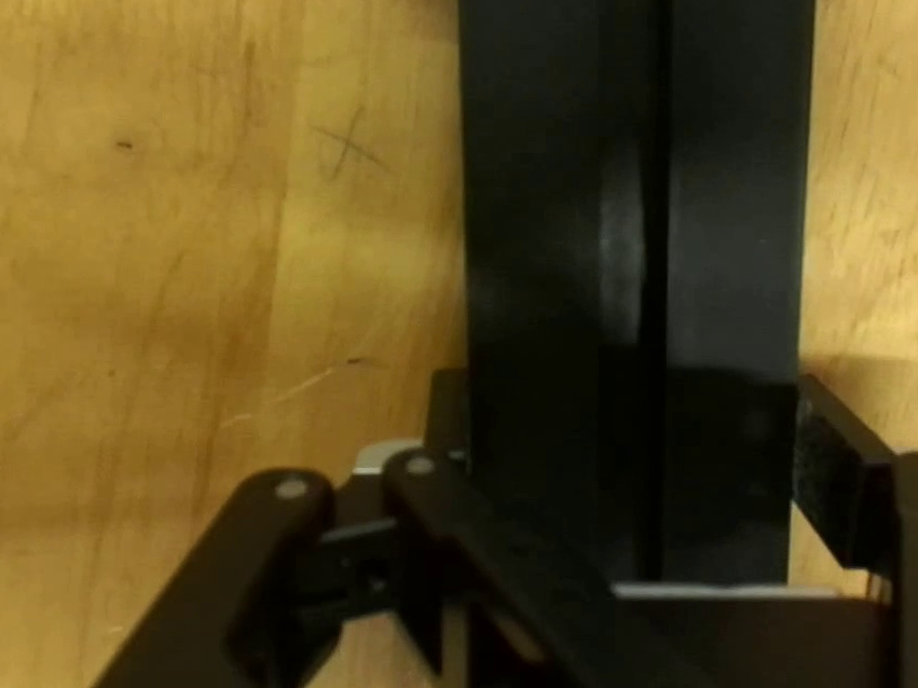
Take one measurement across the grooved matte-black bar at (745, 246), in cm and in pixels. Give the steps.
Real span ≈ 2.4 cm
Edge pixels: (667, 245), (800, 247)
Span in pixels = √((800 − 667)² + (247 − 245)²) = 133 px
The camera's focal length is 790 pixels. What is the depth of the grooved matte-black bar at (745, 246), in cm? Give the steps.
Depth = focal length × real span / span in pixels = 790 × 2.4 / 133 = 14.3 cm
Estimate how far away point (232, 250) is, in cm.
16.2
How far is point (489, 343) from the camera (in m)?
0.142
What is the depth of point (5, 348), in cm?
16.4
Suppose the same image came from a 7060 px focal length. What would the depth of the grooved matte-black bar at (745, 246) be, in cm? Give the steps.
Depth = focal length × real span / span in pixels = 7060 × 2.4 / 133 = 127.4 cm
